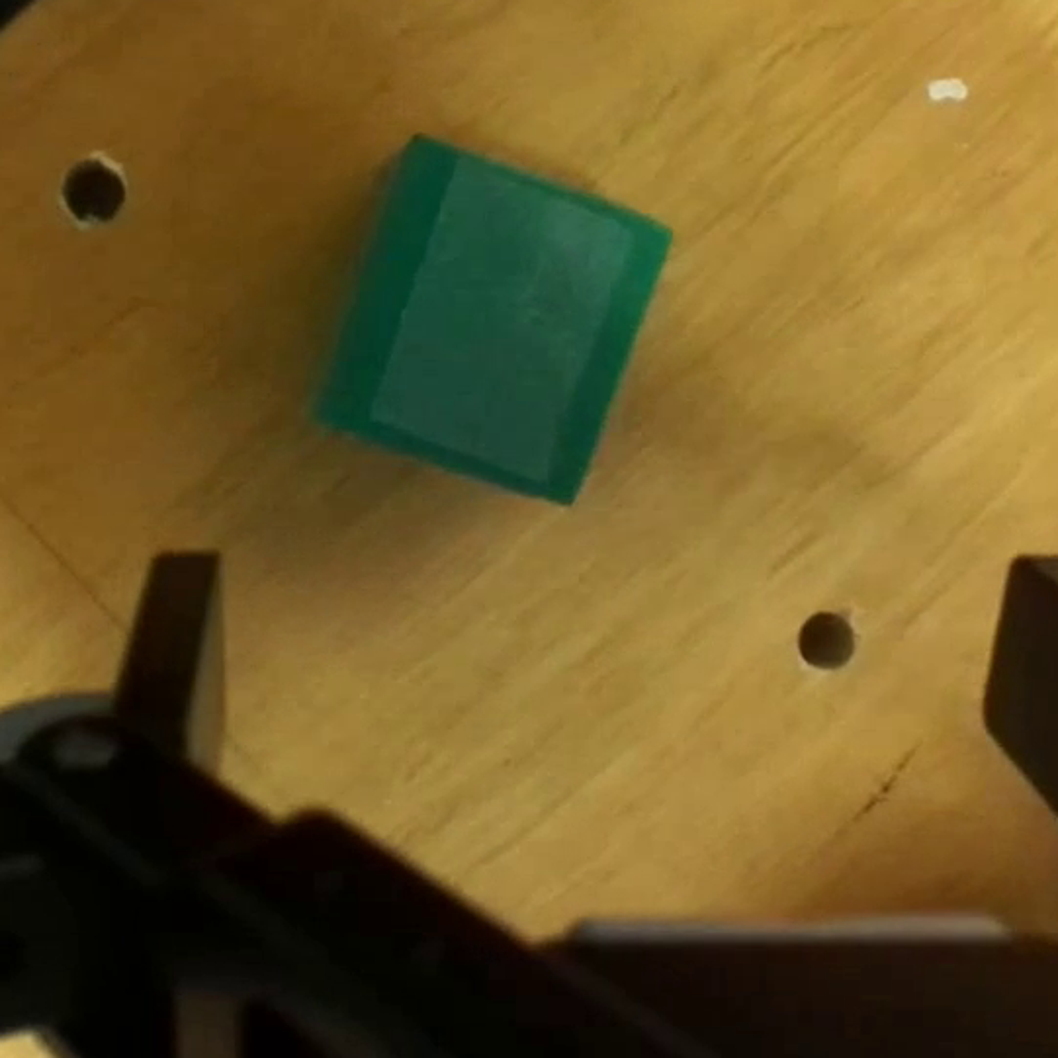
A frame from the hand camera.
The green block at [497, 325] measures 4.0 cm across.
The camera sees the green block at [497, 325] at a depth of 19.1 cm.
